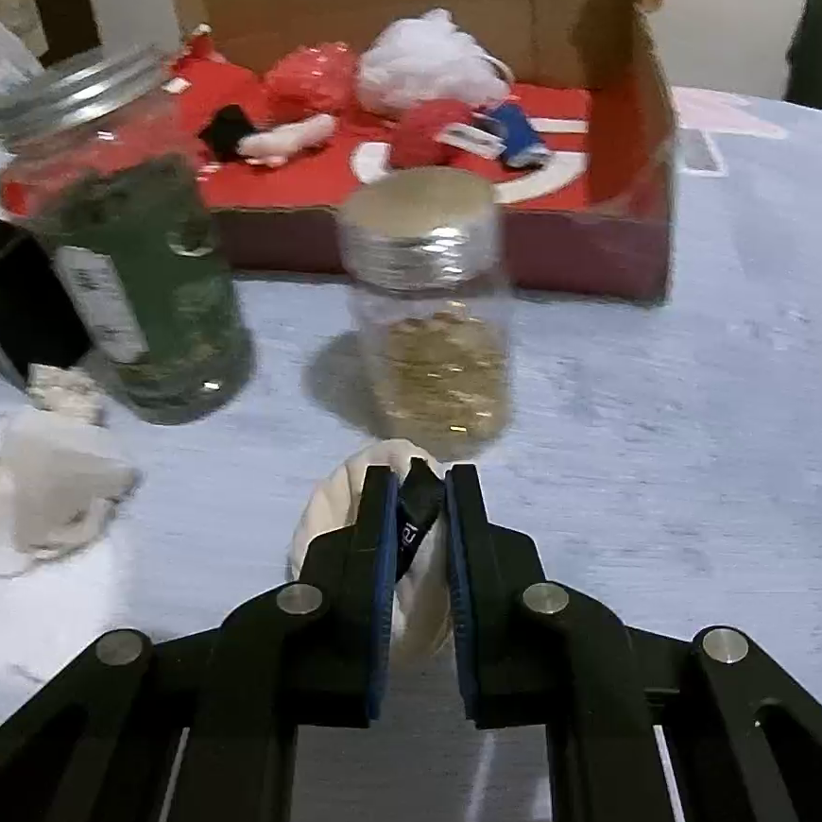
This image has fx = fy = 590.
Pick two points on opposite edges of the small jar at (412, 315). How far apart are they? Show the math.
True size ≈ 4.1 cm
Opposite edges: (357, 322), (510, 303)
Size in the image = √((510 - 357)² + (322 - 303)²) = 154 px
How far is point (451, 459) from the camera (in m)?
0.177
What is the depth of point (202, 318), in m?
0.184
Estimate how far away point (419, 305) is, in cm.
14.3
